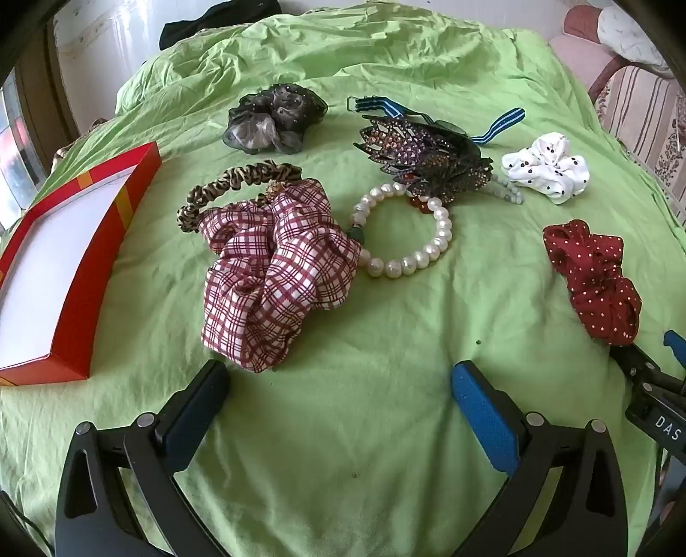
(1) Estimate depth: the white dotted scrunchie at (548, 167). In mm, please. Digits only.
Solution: 151
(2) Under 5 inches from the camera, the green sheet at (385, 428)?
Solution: Yes
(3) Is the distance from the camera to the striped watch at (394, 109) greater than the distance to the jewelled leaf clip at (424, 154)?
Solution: Yes
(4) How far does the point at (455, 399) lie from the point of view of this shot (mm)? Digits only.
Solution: 88
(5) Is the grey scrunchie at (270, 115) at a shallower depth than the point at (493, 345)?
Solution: No
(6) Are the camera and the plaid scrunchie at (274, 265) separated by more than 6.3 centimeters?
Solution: Yes
